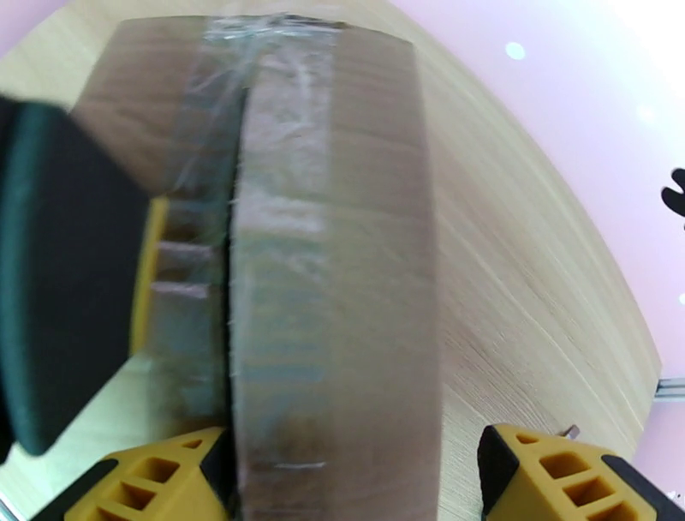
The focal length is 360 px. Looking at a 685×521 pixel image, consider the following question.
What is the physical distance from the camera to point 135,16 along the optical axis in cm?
24.8

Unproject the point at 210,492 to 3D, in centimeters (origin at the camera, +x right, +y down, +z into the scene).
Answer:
(-3.5, 5.4, 6.8)

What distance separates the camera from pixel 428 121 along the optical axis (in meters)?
0.342

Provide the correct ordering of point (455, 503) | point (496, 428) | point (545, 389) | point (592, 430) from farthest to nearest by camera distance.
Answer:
point (592, 430)
point (545, 389)
point (455, 503)
point (496, 428)

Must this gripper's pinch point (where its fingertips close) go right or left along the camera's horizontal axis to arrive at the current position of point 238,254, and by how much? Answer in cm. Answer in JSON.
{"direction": "left", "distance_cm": 3.2}

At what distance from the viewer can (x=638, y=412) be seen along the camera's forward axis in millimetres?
427

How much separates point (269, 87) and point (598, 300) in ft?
1.590

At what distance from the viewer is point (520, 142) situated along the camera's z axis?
39.2 centimetres

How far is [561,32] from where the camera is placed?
0.273 m

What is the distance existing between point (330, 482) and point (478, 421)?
25.4cm

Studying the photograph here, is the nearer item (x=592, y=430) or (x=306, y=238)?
(x=306, y=238)

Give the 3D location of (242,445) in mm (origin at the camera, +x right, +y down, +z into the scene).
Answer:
(-31, 49, 87)

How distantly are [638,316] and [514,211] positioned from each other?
1.151 ft

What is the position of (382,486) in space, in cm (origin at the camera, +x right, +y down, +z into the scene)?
(0.9, 7.0, 9.9)

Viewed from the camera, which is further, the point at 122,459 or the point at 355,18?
the point at 355,18

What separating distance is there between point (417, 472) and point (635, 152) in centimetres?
43.6

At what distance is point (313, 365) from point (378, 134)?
73 mm

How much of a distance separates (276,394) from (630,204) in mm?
492

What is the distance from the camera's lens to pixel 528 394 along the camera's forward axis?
329 mm

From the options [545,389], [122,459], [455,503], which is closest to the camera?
[122,459]

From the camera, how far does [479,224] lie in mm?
340

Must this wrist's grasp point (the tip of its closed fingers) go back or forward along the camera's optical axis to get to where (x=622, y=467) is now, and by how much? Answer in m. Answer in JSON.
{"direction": "back", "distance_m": 0.037}

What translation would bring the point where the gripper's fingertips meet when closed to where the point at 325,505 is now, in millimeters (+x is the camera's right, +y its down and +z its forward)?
(-11, 23, 1)

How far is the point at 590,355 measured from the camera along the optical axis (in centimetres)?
38.0

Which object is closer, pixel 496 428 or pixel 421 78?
pixel 496 428

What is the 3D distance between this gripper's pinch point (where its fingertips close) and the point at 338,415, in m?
0.013

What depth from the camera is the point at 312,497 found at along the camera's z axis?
0.091 meters
